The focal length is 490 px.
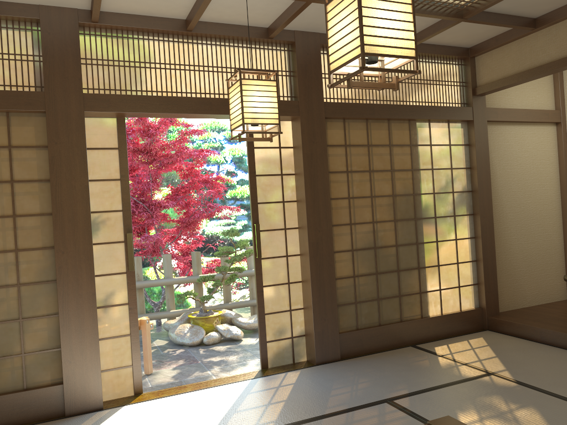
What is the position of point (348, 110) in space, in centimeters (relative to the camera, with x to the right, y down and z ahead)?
(60, -95, 458)

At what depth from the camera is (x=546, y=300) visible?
5675 mm

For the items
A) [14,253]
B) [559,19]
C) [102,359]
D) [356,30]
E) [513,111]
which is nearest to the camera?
[356,30]

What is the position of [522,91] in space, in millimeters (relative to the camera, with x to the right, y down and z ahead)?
(2727, -1381, 5604)

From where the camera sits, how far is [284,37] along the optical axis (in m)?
4.34

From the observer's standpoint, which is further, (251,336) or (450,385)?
(251,336)

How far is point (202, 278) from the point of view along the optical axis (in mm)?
6209

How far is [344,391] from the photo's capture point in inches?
145

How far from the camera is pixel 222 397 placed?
3.73 metres

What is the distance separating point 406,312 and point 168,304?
129 inches

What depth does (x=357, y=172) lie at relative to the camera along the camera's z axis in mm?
4716

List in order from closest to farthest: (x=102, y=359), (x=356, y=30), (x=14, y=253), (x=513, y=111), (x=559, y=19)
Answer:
(x=356, y=30) < (x=14, y=253) < (x=102, y=359) < (x=559, y=19) < (x=513, y=111)

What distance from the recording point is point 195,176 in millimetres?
7839

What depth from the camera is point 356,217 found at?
15.4ft

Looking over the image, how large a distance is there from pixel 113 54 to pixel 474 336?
13.9ft

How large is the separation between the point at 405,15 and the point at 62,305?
3.09 metres

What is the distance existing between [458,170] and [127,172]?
337cm

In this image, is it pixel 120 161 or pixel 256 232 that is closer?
pixel 120 161

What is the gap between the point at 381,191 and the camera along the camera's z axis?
482cm

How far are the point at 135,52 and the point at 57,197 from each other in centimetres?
130

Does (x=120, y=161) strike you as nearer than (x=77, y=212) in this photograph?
No

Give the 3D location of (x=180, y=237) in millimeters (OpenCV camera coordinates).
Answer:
(-1637, 391, 7785)

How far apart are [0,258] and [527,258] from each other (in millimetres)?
5215
